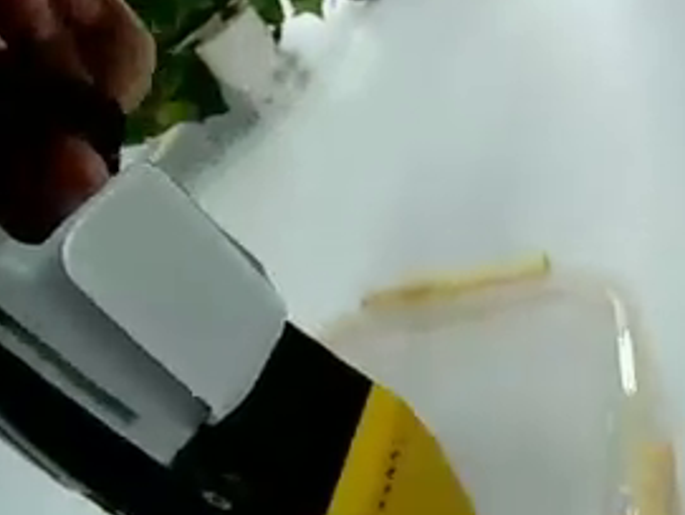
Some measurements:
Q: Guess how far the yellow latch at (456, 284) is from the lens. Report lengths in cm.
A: 25.7 cm
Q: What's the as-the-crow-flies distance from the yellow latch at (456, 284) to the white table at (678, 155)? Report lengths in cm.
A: 13.2 cm
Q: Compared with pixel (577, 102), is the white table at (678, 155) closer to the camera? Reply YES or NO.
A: YES
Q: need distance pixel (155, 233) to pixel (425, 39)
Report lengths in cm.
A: 48.8 cm
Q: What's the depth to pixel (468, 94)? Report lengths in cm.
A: 37.2 cm
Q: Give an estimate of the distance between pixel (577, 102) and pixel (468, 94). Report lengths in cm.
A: 9.2 cm
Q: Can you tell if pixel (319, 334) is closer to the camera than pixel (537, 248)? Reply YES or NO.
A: NO
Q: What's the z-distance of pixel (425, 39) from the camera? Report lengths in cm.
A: 49.1 cm
